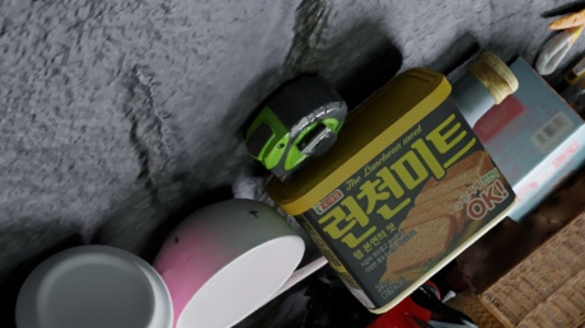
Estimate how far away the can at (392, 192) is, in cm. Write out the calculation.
Edge pixels: (316, 248), (469, 122)
Actual span ≈ 13.0 cm
Span in pixels = sqrt((469 - 316)^2 + (248 - 122)^2) = 198 px
Focal length ≈ 1170 px
Depth = focal length * actual span / span in pixels = 1170 * 13.0 / 198 = 76.8 cm
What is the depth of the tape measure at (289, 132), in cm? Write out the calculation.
Edge pixels: (333, 86), (258, 162)
Actual span ≈ 6.5 cm
Span in pixels = sqrt((333 - 258)^2 + (162 - 86)^2) = 107 px
Depth = focal length * actual span / span in pixels = 1170 * 6.5 / 107 = 71.1 cm
